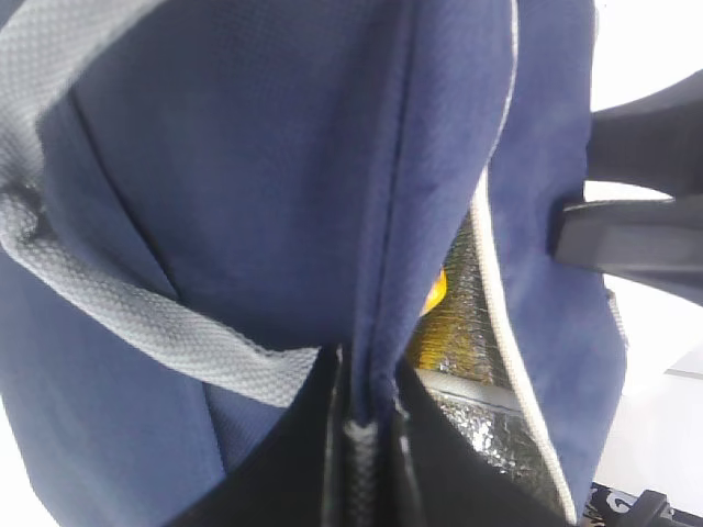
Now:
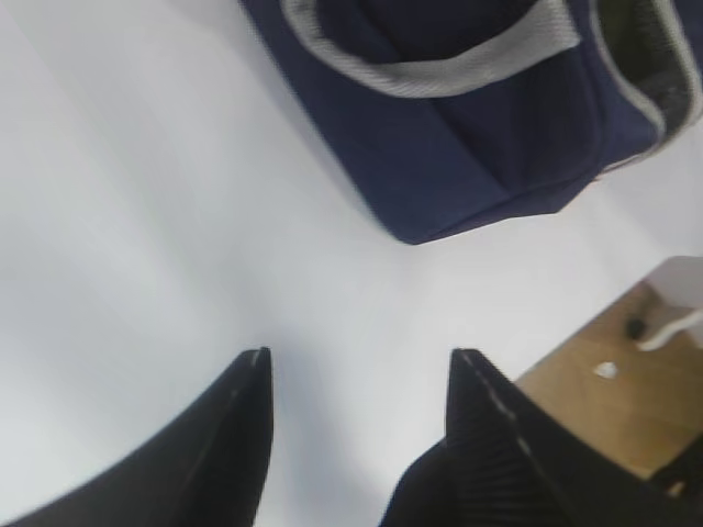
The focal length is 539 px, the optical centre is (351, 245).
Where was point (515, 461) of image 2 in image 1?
on the gripper
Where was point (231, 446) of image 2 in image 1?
on the gripper
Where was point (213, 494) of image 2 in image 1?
on the gripper
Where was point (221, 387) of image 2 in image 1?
on the gripper
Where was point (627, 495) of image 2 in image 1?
on the gripper
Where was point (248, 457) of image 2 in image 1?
on the gripper
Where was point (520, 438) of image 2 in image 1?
on the gripper
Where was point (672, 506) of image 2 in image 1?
on the gripper
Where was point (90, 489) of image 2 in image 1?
on the gripper
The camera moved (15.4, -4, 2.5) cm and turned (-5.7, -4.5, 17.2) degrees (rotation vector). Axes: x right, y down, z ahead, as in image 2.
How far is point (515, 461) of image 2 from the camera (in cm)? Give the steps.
In image 1: it moves with the camera, so can't triangulate
Depth: about 7.8 cm
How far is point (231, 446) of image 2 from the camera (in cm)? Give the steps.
In image 1: it moves with the camera, so can't triangulate
Depth: about 8.5 cm
